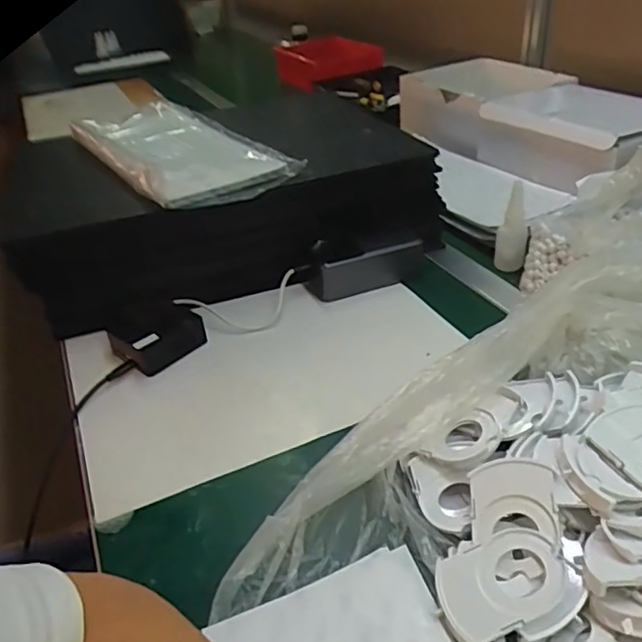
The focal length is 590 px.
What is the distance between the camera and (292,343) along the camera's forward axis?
63.6 cm

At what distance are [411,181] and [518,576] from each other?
47.6 centimetres

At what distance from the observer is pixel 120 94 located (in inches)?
57.10

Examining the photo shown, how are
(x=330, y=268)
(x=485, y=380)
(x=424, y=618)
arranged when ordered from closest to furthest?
(x=424, y=618) → (x=485, y=380) → (x=330, y=268)

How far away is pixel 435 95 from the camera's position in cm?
103.0

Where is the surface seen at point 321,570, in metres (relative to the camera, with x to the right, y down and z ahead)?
(0.000, 0.168, 0.397)

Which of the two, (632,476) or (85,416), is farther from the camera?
(85,416)

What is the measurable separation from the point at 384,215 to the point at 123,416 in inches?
15.05

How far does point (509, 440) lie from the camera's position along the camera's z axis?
432mm

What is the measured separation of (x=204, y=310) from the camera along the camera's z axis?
0.64 m

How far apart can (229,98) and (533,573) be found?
1326mm

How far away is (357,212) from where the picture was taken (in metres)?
0.71

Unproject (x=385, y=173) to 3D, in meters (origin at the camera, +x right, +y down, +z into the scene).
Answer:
(0.075, -0.173, 0.689)

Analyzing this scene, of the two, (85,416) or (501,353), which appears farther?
(85,416)

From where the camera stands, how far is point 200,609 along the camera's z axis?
1.239 feet

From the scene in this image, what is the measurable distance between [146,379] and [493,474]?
0.34 meters

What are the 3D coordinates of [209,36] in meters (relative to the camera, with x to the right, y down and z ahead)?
(-0.366, -0.935, 1.937)

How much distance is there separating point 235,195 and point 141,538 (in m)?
0.34

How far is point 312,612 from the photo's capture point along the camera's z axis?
0.37m

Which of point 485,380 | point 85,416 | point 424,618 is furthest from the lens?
point 85,416

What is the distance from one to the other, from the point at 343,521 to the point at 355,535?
13 millimetres

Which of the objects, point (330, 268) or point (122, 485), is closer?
point (122, 485)

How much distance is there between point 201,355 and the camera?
1.993 feet
